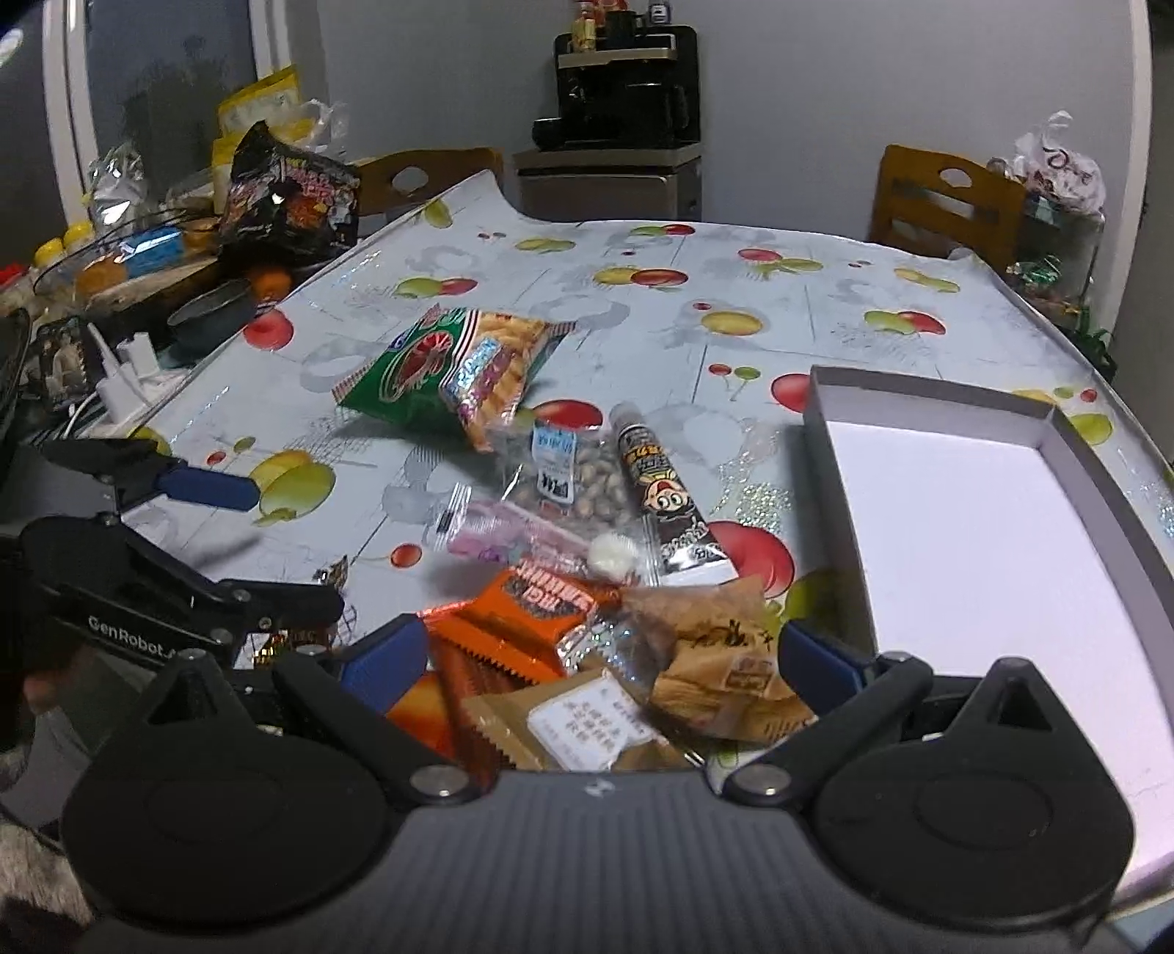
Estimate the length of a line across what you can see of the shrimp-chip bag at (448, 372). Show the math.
Actual span ≈ 8.4 cm
Opposite edges: (432, 434), (465, 308)
Span in pixels = sqrt((465 - 432)^2 + (434 - 308)^2) = 130 px
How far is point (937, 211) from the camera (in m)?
1.091
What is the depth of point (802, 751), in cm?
6.2
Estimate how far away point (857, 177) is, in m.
1.214
